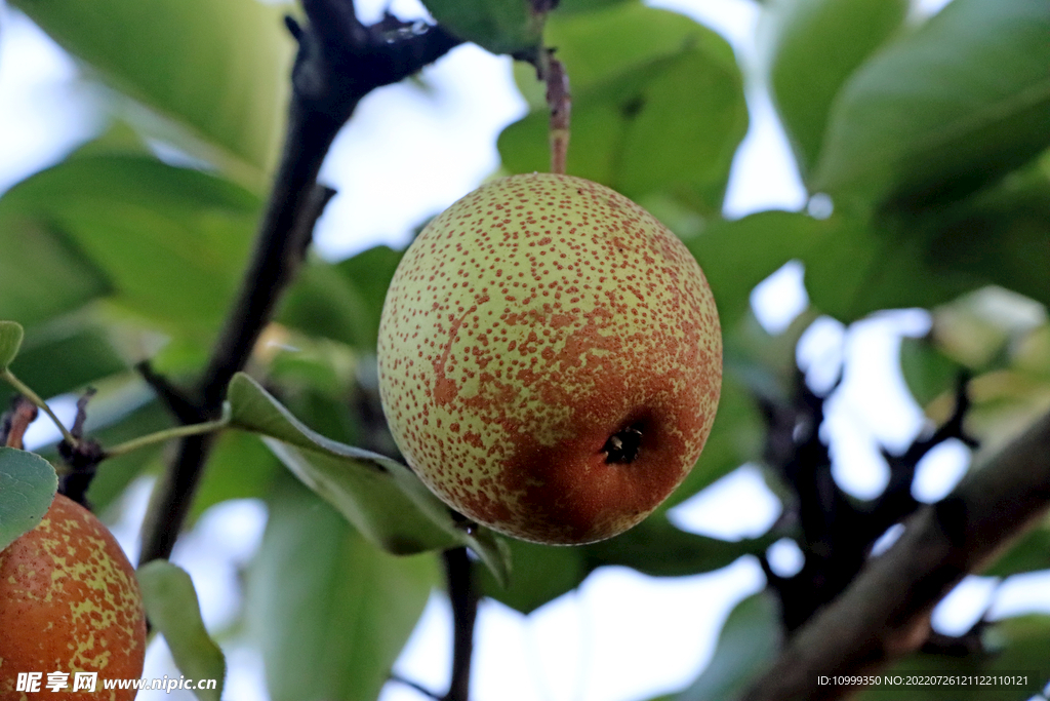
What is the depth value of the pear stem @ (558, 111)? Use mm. 318
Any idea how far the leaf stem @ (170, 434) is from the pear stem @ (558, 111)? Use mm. 107
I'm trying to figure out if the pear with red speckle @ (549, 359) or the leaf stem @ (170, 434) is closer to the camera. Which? pear with red speckle
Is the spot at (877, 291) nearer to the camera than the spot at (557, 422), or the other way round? spot at (557, 422)
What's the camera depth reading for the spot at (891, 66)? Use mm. 369
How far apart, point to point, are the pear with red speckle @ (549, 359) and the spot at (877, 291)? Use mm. 188
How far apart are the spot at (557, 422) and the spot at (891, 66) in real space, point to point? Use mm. 152
